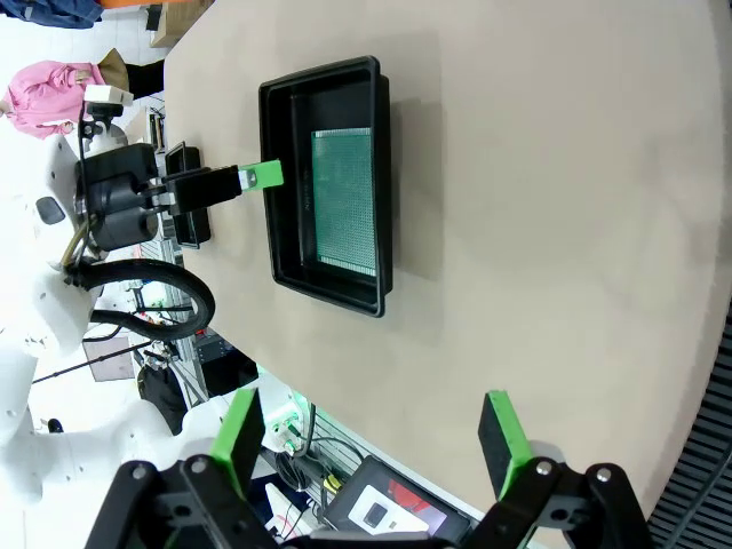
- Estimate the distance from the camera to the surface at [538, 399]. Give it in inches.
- 10.5 inches
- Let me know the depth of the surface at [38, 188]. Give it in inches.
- 9.3 inches
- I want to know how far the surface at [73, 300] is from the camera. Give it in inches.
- 11.9 inches
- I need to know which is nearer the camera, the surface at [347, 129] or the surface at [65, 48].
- the surface at [347, 129]
